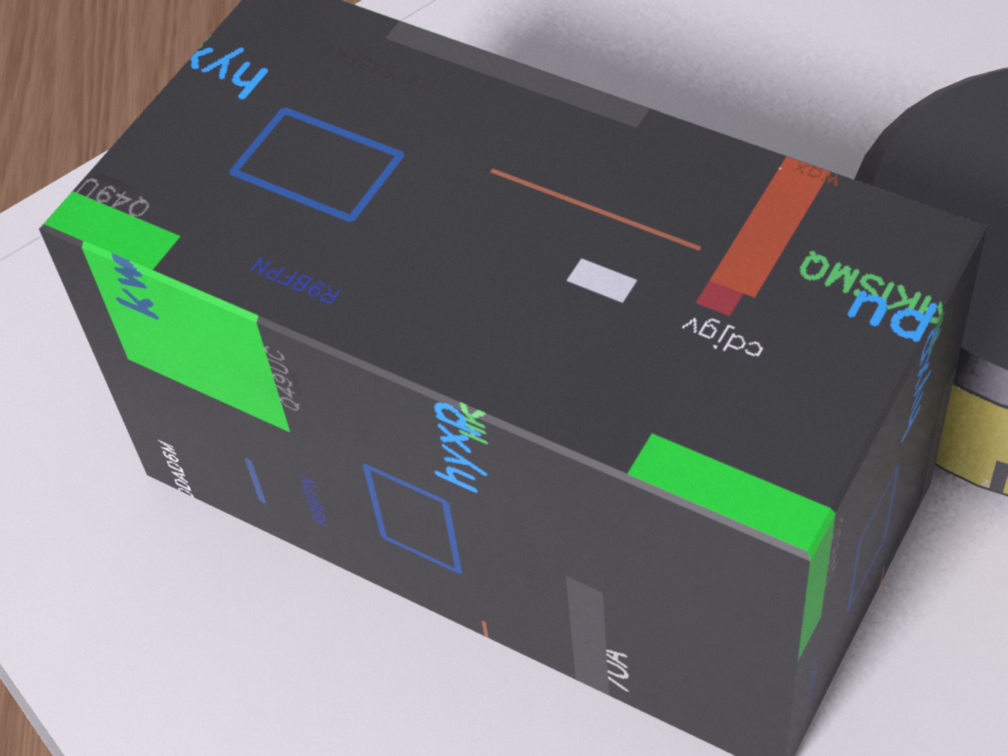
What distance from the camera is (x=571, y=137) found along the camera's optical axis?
0.292 m

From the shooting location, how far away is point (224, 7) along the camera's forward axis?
112.8cm

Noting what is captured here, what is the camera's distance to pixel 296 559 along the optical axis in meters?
0.337

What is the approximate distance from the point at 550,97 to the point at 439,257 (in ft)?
0.121

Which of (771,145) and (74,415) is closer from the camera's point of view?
(74,415)

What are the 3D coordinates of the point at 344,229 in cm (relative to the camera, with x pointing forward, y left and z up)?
(28.4, 2.5, 2.3)

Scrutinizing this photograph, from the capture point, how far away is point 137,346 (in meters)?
0.305

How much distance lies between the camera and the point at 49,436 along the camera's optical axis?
1.174 feet

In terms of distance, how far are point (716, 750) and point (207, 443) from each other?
0.104 metres

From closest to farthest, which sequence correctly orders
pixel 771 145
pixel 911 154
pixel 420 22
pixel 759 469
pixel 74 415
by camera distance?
pixel 759 469 → pixel 911 154 → pixel 74 415 → pixel 771 145 → pixel 420 22

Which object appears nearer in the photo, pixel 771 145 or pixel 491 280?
pixel 491 280

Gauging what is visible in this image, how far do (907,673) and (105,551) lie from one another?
149 mm

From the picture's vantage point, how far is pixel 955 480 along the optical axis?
33.6cm

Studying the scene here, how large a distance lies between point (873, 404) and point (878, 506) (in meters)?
0.031

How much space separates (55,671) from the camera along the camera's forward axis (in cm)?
32.7

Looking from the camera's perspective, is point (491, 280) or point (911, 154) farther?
point (911, 154)

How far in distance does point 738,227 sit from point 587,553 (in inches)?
2.17

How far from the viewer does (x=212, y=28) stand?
1119mm

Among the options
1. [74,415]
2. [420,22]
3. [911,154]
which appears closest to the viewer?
[911,154]

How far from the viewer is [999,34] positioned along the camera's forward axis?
0.402m

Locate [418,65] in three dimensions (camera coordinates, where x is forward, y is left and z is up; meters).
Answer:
(0.303, 0.014, 0.052)

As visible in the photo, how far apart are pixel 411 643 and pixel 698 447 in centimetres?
9.1

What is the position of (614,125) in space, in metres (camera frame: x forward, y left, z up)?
(0.292, -0.018, 0.041)
